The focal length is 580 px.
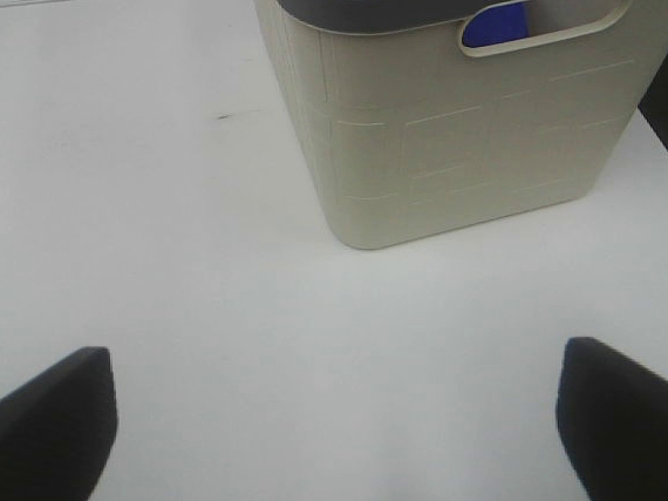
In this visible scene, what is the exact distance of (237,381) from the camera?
38.3cm

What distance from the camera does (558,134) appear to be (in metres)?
0.373

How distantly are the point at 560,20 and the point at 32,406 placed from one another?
0.398m

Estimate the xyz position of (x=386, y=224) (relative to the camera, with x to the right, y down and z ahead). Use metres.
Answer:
(0.037, -0.018, 0.410)

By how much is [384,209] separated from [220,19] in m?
0.369

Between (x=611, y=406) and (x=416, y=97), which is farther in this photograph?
(x=416, y=97)

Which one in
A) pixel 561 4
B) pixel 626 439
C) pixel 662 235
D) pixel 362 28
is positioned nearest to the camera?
pixel 626 439

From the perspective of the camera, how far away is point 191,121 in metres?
0.539

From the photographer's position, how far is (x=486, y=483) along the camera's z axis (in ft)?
1.116

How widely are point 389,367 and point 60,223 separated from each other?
28.6cm

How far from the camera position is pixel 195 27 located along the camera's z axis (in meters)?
0.631

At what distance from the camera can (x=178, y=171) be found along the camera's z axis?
0.500 meters

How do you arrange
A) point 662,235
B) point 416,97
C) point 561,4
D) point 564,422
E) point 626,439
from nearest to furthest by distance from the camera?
point 626,439
point 564,422
point 416,97
point 561,4
point 662,235

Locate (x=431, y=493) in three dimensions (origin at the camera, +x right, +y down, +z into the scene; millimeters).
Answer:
(55, 137, 338)

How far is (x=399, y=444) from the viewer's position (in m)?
0.355

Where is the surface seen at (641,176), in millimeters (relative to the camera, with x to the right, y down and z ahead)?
(248, -60, 476)

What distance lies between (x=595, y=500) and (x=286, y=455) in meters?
0.267

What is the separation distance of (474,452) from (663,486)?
27.6 centimetres

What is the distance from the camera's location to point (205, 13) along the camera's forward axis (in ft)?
2.118

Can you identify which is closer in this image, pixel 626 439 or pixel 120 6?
pixel 626 439

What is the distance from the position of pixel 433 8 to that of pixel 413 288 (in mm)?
208

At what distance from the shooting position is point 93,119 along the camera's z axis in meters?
0.545

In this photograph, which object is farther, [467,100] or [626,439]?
[467,100]
